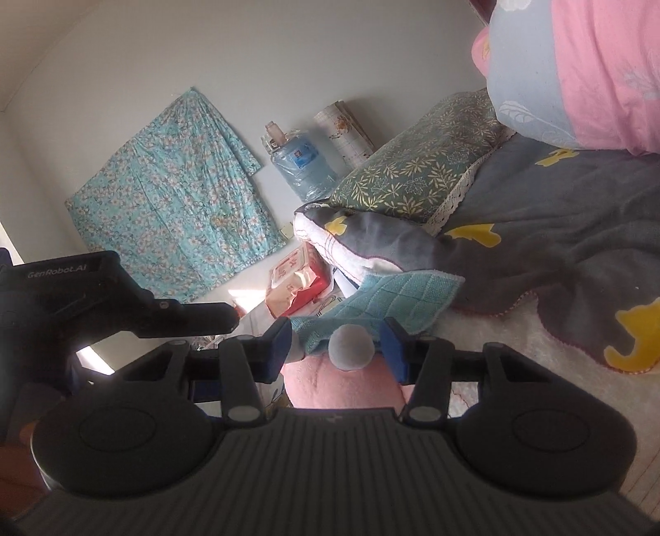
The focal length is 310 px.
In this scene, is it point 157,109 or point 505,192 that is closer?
point 505,192

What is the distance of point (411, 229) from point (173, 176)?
6.267 feet

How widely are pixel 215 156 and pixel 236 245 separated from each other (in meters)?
0.60

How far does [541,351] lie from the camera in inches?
5.74

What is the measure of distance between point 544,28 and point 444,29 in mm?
2459

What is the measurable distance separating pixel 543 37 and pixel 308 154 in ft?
5.20

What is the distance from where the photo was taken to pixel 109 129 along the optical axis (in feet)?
5.20

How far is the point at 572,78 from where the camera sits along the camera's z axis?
0.692 ft

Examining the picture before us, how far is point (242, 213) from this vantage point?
1936mm

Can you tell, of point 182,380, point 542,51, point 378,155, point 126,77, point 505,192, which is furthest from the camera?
point 126,77

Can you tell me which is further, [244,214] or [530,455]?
[244,214]

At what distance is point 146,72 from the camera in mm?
1547

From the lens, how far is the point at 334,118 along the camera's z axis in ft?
5.79

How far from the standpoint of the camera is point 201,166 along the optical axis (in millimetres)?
1808

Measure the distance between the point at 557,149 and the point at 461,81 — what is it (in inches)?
88.66

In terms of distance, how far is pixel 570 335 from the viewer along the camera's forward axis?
13.9 cm

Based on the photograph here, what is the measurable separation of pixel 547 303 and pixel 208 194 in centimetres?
198.2

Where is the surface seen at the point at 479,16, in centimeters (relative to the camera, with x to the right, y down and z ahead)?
(131.5, -212.7, 193.6)

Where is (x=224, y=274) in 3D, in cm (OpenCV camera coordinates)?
(-73.7, 15.0, 199.0)

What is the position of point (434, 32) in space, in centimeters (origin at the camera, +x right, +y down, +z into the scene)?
(81.1, -176.4, 192.5)

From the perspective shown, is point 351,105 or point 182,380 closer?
point 182,380

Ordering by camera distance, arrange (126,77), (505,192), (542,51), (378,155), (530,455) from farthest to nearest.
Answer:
(126,77) > (378,155) > (505,192) > (542,51) > (530,455)

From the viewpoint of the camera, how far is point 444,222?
0.37 m
